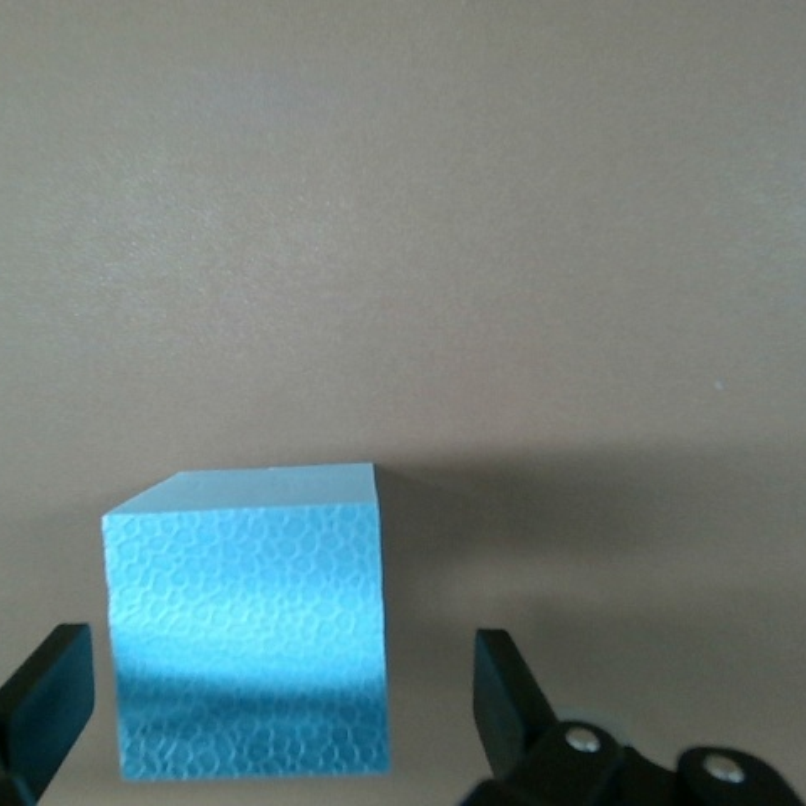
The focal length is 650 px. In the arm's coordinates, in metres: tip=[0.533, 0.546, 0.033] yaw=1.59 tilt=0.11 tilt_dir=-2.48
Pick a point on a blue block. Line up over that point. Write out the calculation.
Blue block: pixel (247, 625)
Spot straight below the gripper: (288, 642)
Error right in the picture ≈ -0.004 m
Error up in the picture ≈ 0.016 m
Picture right, in the arm's axes = (cos(yaw), sin(yaw)) = (cos(1.59), sin(1.59)) = (-0.019, 1.000)
Picture up, in the arm's axes = (-sin(yaw), cos(yaw)) = (-1.000, -0.019)
Move = error right × picture right + error up × picture up = -0.004 × (-0.019, 1.000) + 0.016 × (-1.000, -0.019) = (-0.016, -0.004) m
Target = tip + move = (0.533, 0.546) + (-0.016, -0.004) = (0.517, 0.542) m
Distance to move = √((-0.016)² + (-0.004)²) = 0.016 m
Lined up before moving (within 0.02 m)? 0.016 < 0.02, so yes
